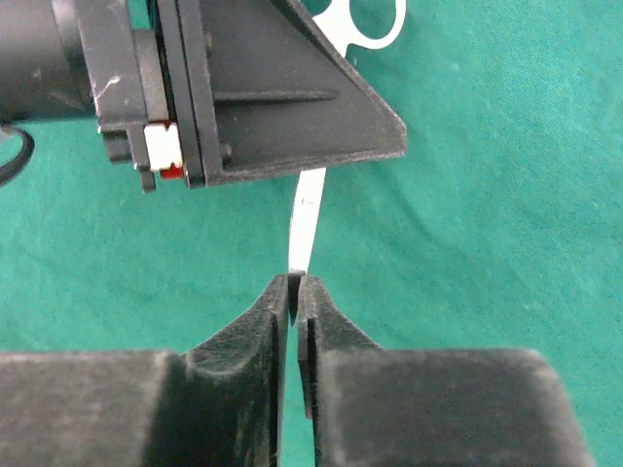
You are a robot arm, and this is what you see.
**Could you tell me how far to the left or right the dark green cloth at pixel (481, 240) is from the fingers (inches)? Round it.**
Right: 4 inches.

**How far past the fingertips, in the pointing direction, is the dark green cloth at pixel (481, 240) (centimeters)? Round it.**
~4 centimeters.

